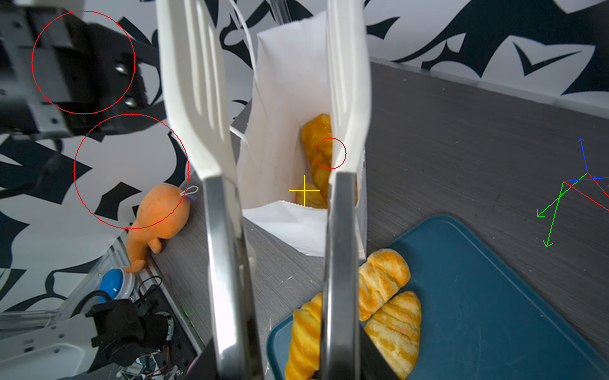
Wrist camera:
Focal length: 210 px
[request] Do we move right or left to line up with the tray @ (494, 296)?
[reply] Right.
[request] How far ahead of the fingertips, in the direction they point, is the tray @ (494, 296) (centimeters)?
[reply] 13.9 cm.
